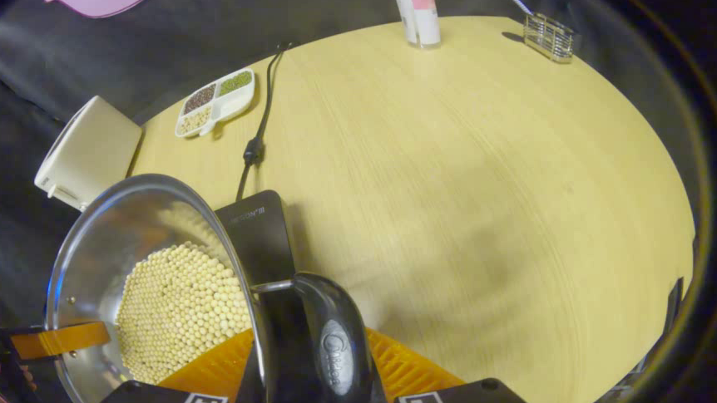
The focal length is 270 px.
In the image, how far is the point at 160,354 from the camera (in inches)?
5.40

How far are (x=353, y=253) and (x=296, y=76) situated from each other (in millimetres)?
357

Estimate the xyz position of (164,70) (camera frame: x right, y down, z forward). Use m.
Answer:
(-0.384, -0.333, 0.388)

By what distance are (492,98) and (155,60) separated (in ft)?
1.995

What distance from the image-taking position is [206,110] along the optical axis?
1.213 ft

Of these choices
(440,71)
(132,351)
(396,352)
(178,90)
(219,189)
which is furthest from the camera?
(178,90)

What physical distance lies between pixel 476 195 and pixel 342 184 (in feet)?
0.433

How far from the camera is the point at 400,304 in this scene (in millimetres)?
197

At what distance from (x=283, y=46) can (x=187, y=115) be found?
0.885ft

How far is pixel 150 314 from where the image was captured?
0.526ft

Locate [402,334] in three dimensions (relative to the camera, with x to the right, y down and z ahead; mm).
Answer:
(39, 116, 184)

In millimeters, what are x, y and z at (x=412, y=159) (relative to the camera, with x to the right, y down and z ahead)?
(57, -48, 269)

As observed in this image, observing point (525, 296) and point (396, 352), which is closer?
point (396, 352)

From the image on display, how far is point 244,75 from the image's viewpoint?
1.351ft

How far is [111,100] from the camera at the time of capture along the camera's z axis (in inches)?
14.55

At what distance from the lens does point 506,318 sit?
0.174 m

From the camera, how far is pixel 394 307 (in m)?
0.197

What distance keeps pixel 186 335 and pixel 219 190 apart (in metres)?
0.200

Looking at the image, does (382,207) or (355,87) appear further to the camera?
(355,87)

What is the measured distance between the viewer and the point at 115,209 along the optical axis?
161 millimetres

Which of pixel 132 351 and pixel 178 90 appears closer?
pixel 132 351

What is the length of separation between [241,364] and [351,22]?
64.4 centimetres

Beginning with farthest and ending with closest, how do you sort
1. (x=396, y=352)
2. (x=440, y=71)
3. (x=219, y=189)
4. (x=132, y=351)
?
(x=440, y=71)
(x=219, y=189)
(x=132, y=351)
(x=396, y=352)
